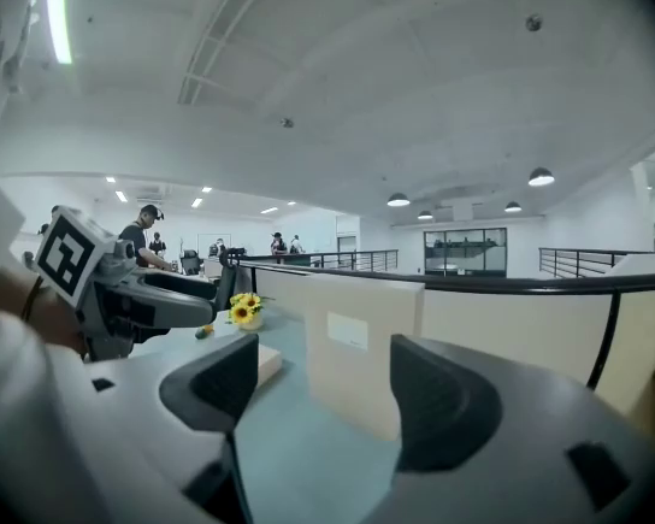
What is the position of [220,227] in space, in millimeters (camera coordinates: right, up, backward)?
(-3914, 1227, -5953)

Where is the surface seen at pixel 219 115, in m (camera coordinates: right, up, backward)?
(-1.792, 2.388, -2.141)

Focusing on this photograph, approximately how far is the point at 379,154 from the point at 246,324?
4623mm

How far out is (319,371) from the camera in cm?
39.4

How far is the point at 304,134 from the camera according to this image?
3.207 m

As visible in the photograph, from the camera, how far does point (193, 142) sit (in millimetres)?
2023

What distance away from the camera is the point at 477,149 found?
3123 millimetres

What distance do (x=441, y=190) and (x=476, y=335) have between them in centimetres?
678.6

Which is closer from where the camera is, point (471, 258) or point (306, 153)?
point (306, 153)

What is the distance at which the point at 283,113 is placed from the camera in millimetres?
2583

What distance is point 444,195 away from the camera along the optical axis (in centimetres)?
548.4

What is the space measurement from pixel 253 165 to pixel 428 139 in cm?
373.5

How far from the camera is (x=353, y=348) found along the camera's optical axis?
0.327m

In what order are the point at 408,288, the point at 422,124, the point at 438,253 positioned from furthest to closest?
the point at 438,253 → the point at 422,124 → the point at 408,288

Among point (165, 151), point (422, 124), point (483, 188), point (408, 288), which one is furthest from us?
point (483, 188)

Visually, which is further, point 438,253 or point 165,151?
point 438,253

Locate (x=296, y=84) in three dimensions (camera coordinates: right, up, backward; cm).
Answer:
(-46.3, 266.8, -197.9)

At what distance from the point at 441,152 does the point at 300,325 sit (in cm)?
495.9

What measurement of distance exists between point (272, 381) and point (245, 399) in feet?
1.688

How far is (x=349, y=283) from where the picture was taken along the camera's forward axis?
32.7cm

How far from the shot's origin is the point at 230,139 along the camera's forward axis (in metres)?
2.410

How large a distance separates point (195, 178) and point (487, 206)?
7903 millimetres
